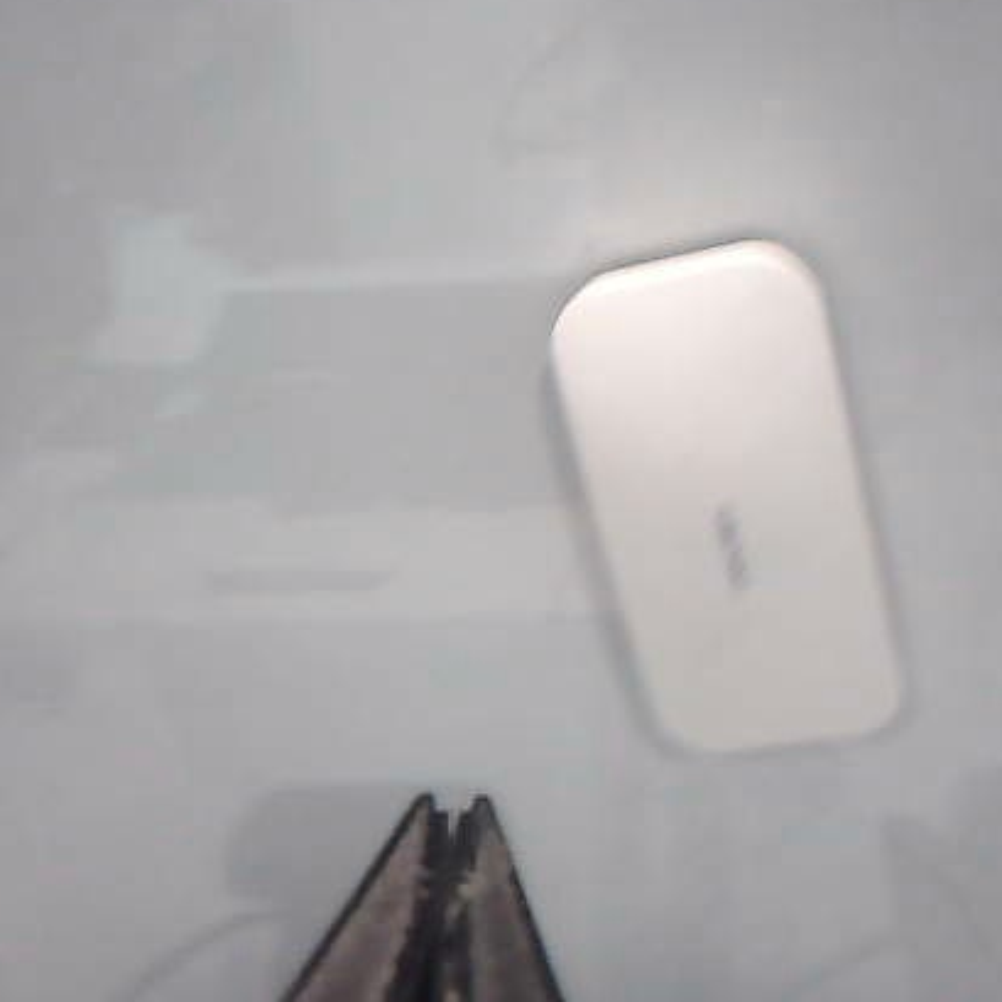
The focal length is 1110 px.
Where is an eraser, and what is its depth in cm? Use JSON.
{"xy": [728, 493], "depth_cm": 26.1}
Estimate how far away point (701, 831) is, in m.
0.310
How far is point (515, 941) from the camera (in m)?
0.080
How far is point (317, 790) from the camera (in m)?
0.319
